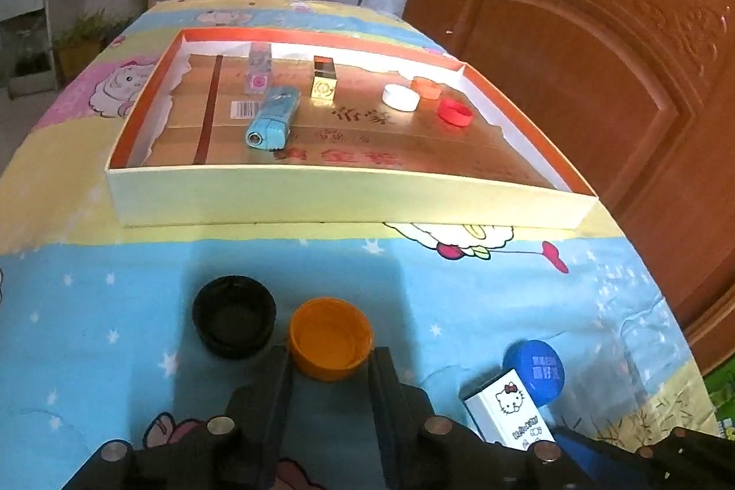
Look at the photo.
**Question:** Camera distance of the orange cap at pixel (331, 338)? I need it in inches. Leave out the unit.
**Answer:** 5.0

**Question:** From where the camera stands, is the pale blue lighter or the cartoon cloth closer?
**Answer:** cartoon cloth

**Question:** Is the black cap at pixel (235, 315) small enough across to fit a 0.7 inches opening? Yes or no?
**Answer:** No

**Question:** Okay, the black cap at pixel (235, 315) versus the shallow tray: which one's closer to the camera?
**Answer:** black cap

